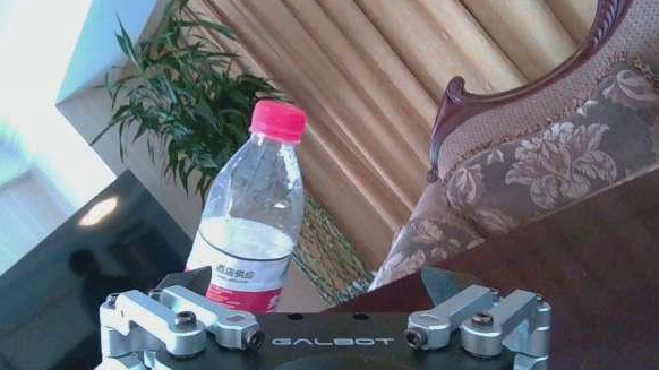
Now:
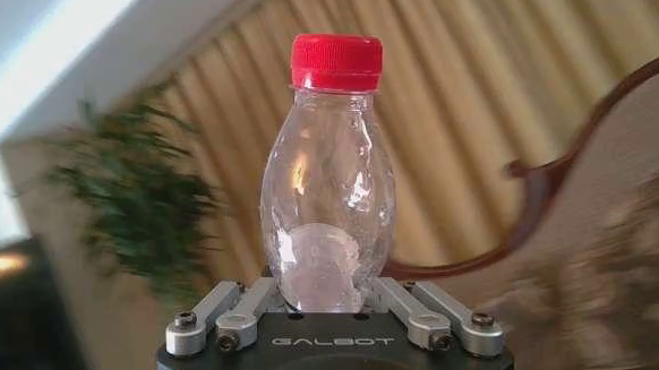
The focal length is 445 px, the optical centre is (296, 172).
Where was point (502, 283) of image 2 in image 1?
[592, 84]
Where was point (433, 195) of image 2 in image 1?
[492, 17]
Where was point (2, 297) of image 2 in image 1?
[119, 232]
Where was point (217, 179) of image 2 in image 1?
[265, 71]
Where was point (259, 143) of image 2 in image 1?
[299, 21]
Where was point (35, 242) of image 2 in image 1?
[124, 180]
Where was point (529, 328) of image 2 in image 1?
[631, 120]
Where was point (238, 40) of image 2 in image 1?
out of view
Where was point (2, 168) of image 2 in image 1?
[69, 123]
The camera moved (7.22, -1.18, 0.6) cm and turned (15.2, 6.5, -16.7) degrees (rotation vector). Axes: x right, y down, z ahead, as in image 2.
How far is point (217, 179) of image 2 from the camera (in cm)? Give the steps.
In image 1: (265, 71)
Lens distortion: small
Without the rotation = (265, 71) rotated by (-15.2, -6.5, 16.7) degrees = (229, 177)
Disparity in x = 229 - 217 = 12 px
Pixels from centre = 229 - 296 = -67 px
Depth = (focal length * move right - pixels from centre * move ahead) / disparity = (445 * 7.22 - (-67) * 0.6) / 12 = (3212.9 - (-40.2)) / 12 = 3253.1 / 12 = 271.1 cm
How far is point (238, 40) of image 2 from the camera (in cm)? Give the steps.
In image 1: out of view, so can't triangulate
Depth by eye ≈ 263.2 cm
